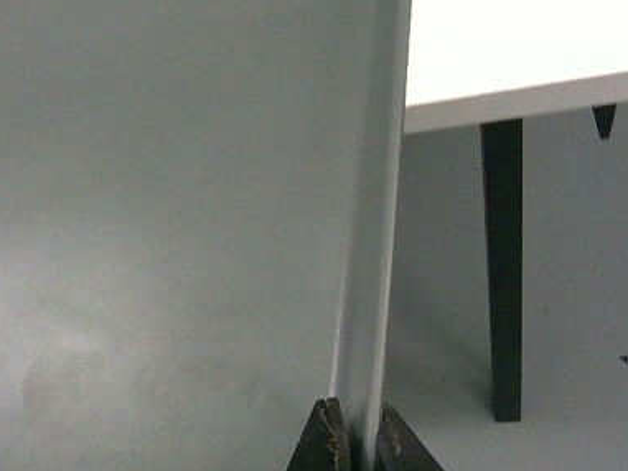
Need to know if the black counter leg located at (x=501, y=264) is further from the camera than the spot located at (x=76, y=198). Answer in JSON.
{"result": true}
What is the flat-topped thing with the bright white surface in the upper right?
It looks like a table or a similar piece of furniture, seen only in part.
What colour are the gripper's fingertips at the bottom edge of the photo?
Black
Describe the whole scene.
A large, smooth grey panel with a raised edge fills the left side of the view, and the gripper's fingertips are at its edge at the bottom. To the right, part of a white tabletop on dark legs stands over a plain grey floor.
